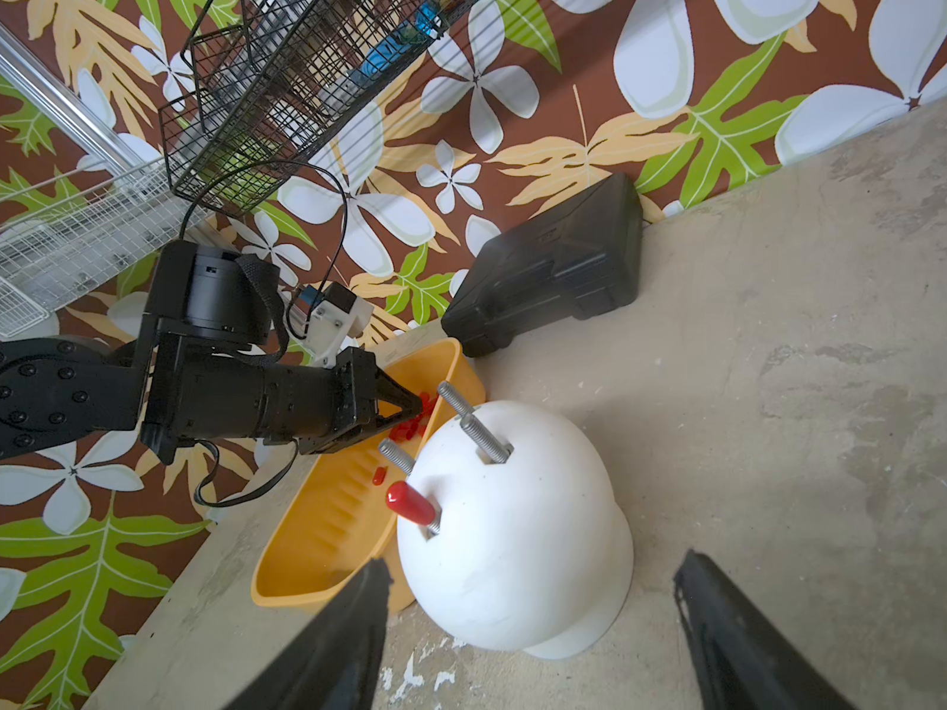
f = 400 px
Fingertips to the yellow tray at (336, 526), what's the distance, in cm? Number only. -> 36.8
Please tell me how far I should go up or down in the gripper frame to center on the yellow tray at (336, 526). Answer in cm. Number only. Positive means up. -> -22.7
